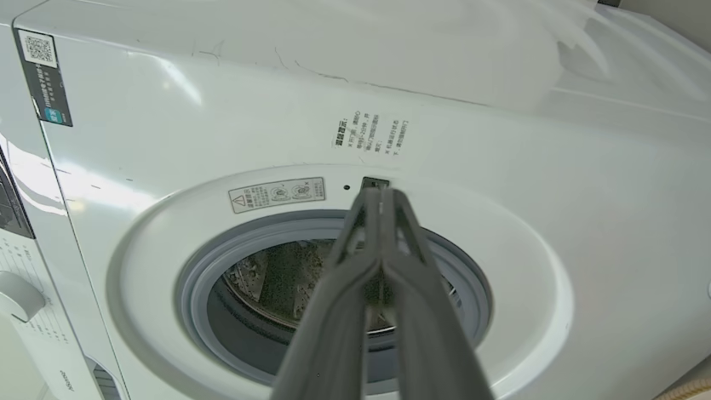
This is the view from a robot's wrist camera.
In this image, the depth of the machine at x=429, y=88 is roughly 11.0 inches.
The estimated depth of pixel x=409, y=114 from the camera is 11.0 inches.
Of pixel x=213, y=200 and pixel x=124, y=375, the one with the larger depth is pixel x=124, y=375.
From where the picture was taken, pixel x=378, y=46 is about 12.8 inches away.
